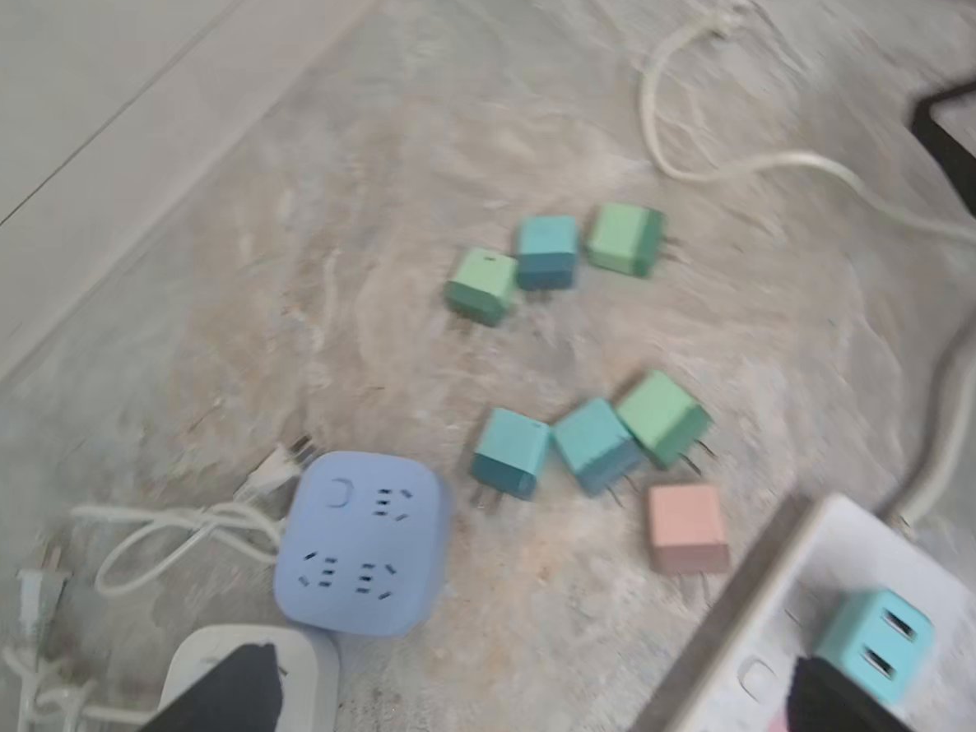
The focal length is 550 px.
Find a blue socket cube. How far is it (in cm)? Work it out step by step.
Position in the image: (597, 449)
Opposite edges: (572, 412), (618, 478)
Size in pixels = sqrt((618 - 572)^2 + (478 - 412)^2) = 80 px
Physical size ≈ 4.7 cm
Depth = focal length * physical size / size in pixels = 550 * 4.7 / 80 = 32.3 cm
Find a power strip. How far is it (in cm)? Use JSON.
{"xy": [844, 552], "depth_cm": 29.2}
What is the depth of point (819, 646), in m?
0.279
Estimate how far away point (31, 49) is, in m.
0.404
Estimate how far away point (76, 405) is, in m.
0.450
